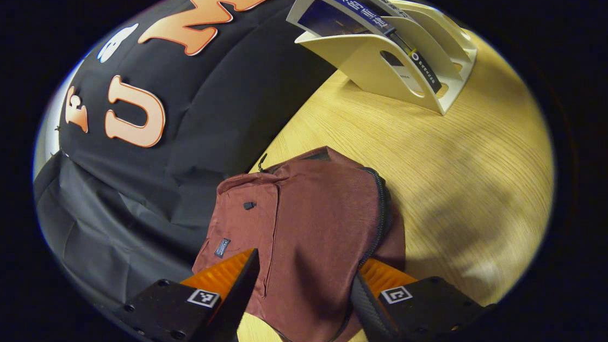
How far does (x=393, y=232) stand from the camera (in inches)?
5.54

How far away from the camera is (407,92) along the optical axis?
18.4 centimetres

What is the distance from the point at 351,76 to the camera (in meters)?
0.282

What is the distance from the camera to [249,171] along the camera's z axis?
68.7 centimetres

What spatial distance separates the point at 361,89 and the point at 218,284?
421 mm

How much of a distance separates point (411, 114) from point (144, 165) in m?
0.845

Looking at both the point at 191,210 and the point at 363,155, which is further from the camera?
the point at 191,210

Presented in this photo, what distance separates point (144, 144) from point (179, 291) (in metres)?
0.677

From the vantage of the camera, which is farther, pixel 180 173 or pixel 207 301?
pixel 180 173

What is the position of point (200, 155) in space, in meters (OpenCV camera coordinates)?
(-0.376, -0.071, 0.557)

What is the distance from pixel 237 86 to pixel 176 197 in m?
0.573

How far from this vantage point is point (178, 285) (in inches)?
2.17

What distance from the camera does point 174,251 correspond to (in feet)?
1.576

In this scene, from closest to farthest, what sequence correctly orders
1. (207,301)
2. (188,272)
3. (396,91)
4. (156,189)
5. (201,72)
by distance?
(207,301) < (396,91) < (201,72) < (188,272) < (156,189)

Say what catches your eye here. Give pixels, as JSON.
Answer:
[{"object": "cream bookshelf", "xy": [408, 64]}, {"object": "light wooden table", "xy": [461, 162]}, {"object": "maroon schoolbag", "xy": [315, 228]}]

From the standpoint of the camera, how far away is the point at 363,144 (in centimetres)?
26.5

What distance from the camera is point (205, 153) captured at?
1.823ft

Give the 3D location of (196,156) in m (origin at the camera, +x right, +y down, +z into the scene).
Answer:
(-0.395, -0.067, 0.552)
